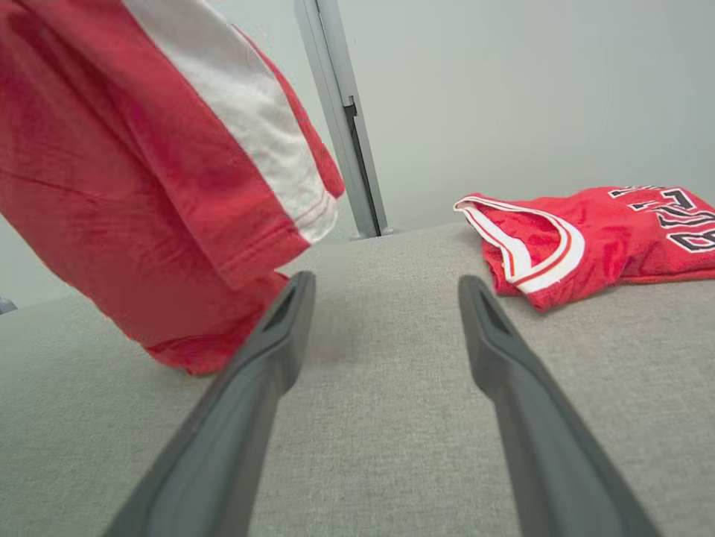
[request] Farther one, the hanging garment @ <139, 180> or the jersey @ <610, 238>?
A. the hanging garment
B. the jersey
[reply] B. the jersey
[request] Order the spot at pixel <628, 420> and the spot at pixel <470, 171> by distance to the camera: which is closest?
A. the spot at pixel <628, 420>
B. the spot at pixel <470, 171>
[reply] A. the spot at pixel <628, 420>
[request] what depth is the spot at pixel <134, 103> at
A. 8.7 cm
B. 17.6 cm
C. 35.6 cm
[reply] B. 17.6 cm
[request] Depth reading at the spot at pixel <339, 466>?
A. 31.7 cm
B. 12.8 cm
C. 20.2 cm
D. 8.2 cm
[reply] C. 20.2 cm
